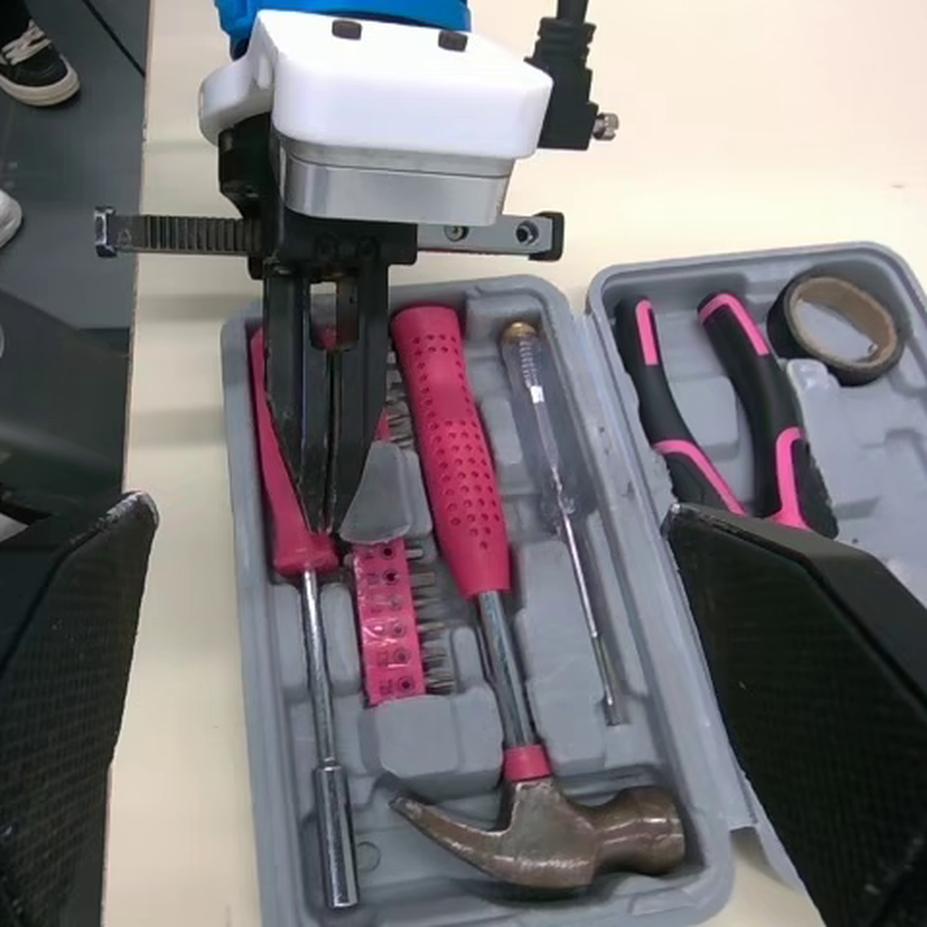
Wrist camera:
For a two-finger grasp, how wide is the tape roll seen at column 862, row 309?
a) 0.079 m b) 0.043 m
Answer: b
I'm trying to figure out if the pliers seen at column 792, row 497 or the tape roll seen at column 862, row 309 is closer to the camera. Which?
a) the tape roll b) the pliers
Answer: b
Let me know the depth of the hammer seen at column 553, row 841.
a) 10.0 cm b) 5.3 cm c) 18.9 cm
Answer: c
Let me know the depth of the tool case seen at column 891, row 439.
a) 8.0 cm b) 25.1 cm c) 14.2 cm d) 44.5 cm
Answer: b
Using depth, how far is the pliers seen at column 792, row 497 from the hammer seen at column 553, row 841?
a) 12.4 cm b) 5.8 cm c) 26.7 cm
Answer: a
